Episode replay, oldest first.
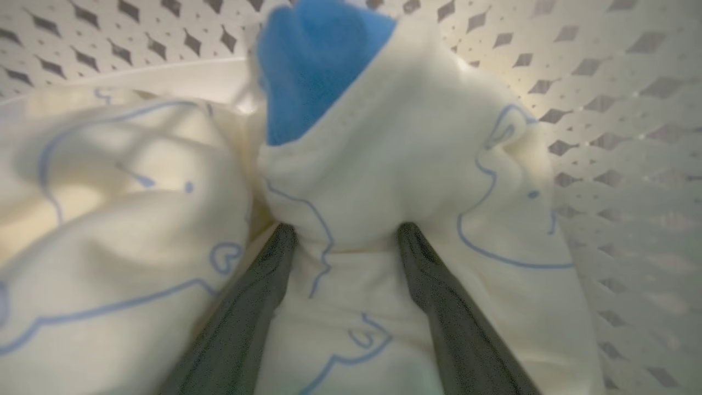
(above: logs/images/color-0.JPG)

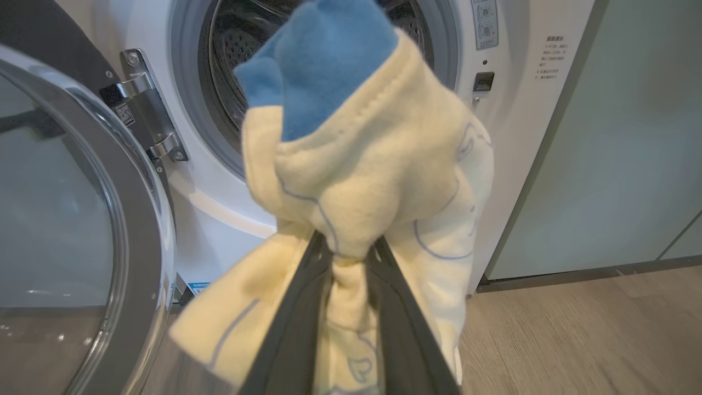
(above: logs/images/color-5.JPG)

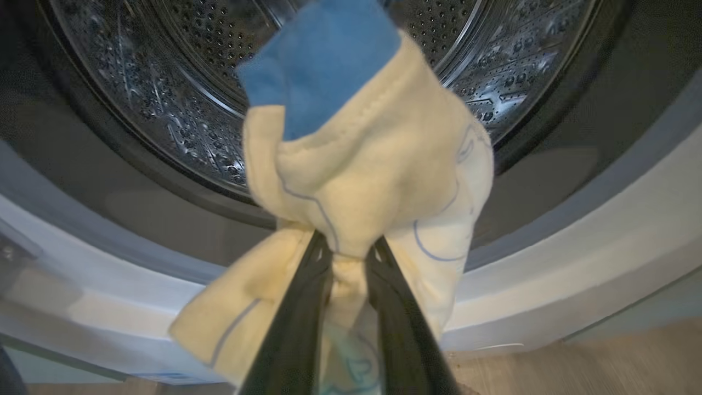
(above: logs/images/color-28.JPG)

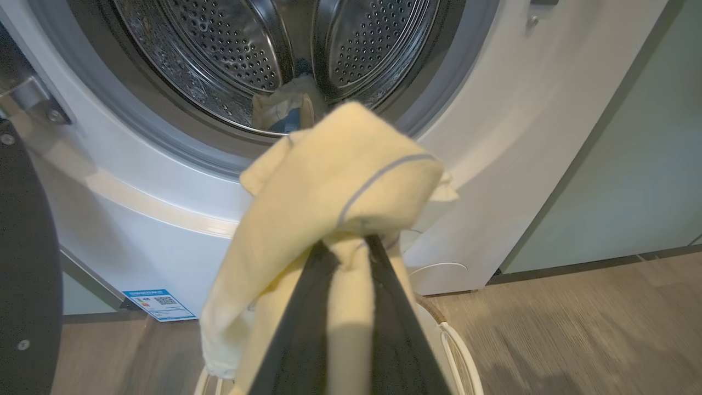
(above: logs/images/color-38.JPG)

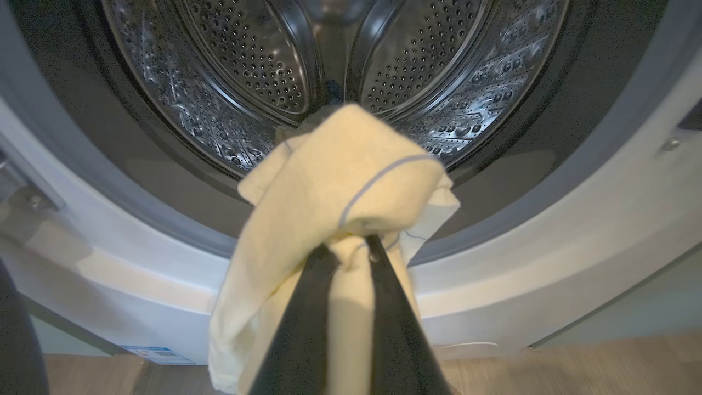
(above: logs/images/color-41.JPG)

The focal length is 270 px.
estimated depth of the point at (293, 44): 0.437 m
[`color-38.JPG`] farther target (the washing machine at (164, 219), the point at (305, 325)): the washing machine at (164, 219)
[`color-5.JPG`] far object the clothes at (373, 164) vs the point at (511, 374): the point at (511, 374)
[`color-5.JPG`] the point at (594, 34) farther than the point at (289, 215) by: 0.196 m
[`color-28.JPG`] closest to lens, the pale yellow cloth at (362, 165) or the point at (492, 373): the pale yellow cloth at (362, 165)
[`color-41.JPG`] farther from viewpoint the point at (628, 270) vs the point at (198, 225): the point at (628, 270)
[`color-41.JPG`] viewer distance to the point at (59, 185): 0.158 m
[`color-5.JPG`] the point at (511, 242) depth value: 0.495 m
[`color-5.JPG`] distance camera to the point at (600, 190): 0.429 m
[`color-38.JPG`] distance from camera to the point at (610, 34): 0.201 m
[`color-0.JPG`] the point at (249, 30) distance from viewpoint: 0.106 m
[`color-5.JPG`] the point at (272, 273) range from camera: 0.084 m
